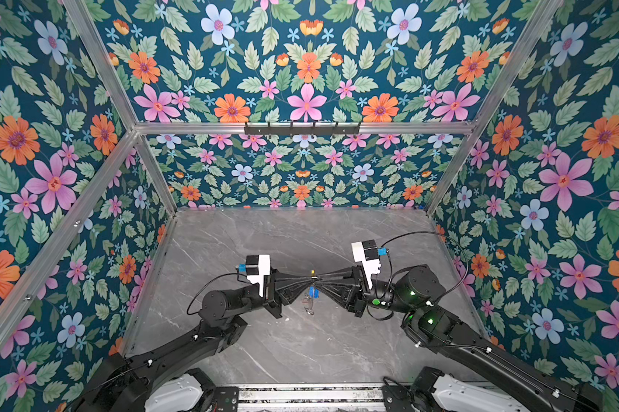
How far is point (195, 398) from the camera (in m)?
0.62
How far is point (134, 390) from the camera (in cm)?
41.0
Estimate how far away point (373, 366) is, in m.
0.82
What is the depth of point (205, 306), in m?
0.54
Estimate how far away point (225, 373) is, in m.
0.81
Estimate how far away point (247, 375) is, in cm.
80.6
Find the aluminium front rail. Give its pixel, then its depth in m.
(331, 404), 0.760 m
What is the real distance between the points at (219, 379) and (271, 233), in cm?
56.7
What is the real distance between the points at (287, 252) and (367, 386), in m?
0.53
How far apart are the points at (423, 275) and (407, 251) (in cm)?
63.5
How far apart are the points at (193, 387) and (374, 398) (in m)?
0.50
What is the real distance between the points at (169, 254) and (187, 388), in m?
0.60
